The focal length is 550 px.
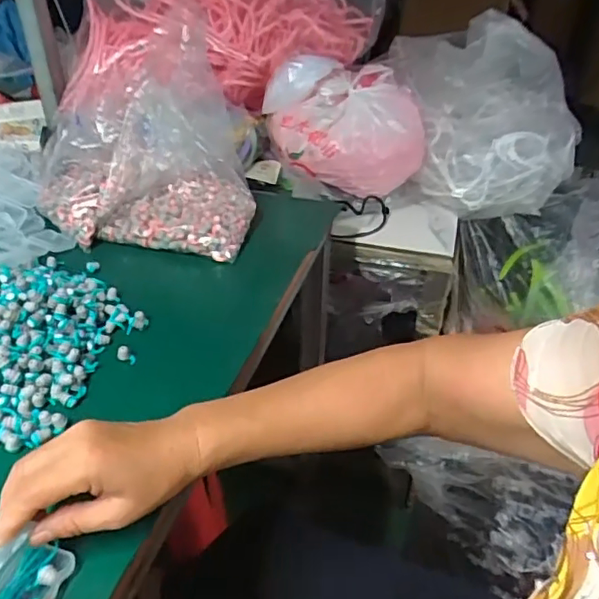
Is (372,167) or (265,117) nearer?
(372,167)

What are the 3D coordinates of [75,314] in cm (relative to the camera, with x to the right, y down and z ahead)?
(-22.0, 1.5, 53.7)

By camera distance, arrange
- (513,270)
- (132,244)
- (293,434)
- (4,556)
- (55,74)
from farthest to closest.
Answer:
1. (513,270)
2. (55,74)
3. (132,244)
4. (293,434)
5. (4,556)

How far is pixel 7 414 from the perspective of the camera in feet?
1.50

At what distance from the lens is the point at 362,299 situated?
974mm

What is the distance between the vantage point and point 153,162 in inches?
28.13

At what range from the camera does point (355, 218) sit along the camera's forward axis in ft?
3.04

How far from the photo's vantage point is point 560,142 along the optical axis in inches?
36.49

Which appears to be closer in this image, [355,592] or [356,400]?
[356,400]

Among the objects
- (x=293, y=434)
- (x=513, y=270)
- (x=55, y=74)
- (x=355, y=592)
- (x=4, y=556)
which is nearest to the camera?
(x=4, y=556)

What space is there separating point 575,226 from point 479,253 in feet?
0.50

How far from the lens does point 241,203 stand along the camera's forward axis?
29.19 inches

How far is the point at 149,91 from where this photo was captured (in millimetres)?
722

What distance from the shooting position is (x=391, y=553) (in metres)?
0.99

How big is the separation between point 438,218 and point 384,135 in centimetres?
18.7

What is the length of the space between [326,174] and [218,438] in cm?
58.6

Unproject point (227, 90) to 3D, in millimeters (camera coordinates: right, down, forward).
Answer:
(-118, -344, 899)

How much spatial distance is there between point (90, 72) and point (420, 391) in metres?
0.69

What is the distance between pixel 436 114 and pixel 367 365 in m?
0.69

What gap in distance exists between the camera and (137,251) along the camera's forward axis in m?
0.72

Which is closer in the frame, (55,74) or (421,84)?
(55,74)

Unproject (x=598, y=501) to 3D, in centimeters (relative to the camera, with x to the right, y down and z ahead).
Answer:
(15.0, 10.1, 27.4)

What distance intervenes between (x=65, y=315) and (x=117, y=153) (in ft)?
0.86
